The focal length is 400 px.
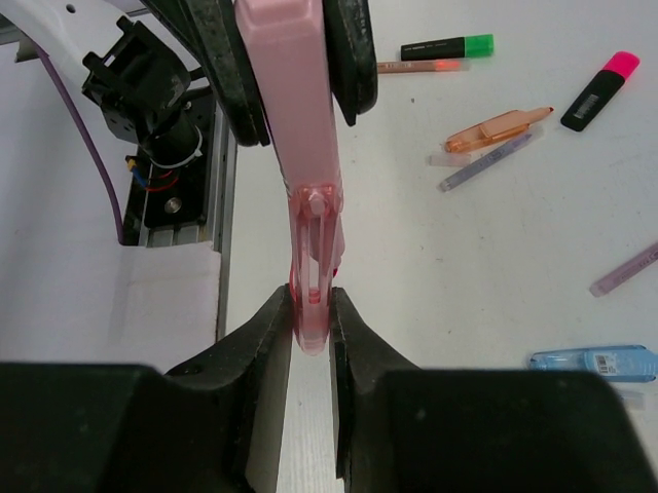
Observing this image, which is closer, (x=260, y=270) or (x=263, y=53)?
(x=263, y=53)

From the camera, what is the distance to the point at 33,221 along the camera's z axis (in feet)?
1.598

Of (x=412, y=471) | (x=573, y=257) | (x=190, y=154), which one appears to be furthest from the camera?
(x=190, y=154)

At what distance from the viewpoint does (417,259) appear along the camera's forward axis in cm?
37.4

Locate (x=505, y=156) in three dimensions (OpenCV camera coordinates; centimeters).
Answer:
(17.7, -9.6, 40.2)

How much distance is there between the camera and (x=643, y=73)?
41.8 cm

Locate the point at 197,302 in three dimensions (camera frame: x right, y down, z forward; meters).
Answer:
(-0.130, 0.049, 0.396)

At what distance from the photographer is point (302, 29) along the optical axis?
0.063 m

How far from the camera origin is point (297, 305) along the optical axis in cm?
12.5

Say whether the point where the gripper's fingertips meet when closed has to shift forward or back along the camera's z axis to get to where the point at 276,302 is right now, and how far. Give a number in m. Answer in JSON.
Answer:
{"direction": "back", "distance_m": 0.026}

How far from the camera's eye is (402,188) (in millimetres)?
410

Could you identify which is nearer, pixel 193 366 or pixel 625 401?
pixel 193 366

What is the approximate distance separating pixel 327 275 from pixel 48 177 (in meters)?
0.553

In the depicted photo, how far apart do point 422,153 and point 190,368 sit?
0.391 meters

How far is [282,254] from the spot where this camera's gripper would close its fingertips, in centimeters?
25.7

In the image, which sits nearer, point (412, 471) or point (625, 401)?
point (412, 471)

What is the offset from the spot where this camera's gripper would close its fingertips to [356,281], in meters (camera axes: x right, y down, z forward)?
(0.031, 0.011, 0.226)

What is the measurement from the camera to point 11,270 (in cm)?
46.0

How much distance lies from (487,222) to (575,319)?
0.111 m

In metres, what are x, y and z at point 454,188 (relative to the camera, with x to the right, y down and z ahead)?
(0.124, -0.063, 0.399)

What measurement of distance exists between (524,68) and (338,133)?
22.2 centimetres

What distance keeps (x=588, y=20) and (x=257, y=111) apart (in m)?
0.559

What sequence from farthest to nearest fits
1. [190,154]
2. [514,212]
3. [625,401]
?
[190,154] > [514,212] > [625,401]

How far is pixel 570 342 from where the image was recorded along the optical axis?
1.052 feet

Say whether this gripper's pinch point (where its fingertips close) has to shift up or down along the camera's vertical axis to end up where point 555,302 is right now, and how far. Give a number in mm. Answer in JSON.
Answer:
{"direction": "down", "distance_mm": 26}

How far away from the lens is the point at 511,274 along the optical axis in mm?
353
